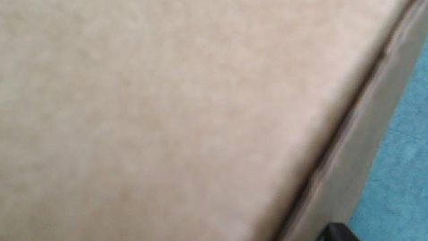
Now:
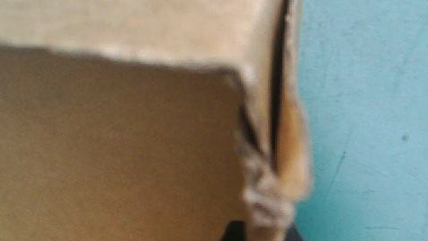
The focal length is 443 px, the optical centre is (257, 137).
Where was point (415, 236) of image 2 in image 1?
out of view
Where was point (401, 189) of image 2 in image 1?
out of view
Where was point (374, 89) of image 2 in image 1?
out of view
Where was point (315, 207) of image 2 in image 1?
out of view
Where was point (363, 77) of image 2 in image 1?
out of view
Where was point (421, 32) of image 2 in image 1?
out of view
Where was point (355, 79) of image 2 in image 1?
out of view
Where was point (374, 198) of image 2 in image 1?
out of view
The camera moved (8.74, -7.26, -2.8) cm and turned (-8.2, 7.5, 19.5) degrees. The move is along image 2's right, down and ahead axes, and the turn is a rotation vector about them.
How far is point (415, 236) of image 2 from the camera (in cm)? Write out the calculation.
In image 1: out of view, so can't triangulate
Estimated depth ~ 25.6 cm
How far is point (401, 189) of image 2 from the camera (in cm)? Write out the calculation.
In image 1: out of view, so can't triangulate
Estimated depth ~ 25.9 cm
